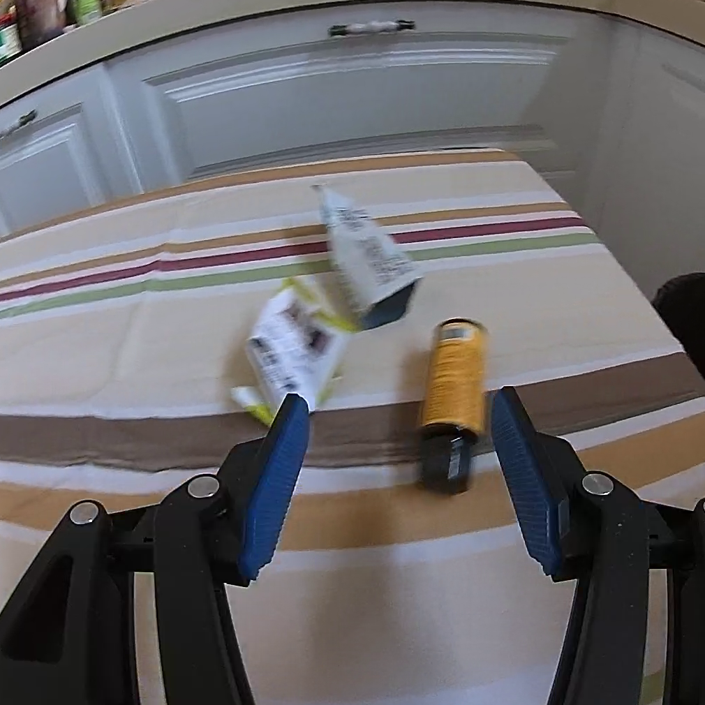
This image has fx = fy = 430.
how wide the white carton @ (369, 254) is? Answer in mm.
About 36 mm.
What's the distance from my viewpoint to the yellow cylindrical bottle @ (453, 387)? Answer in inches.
About 6.1 in.
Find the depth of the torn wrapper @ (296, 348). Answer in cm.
About 16.7 cm.
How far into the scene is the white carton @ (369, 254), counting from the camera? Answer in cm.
About 21.4 cm.
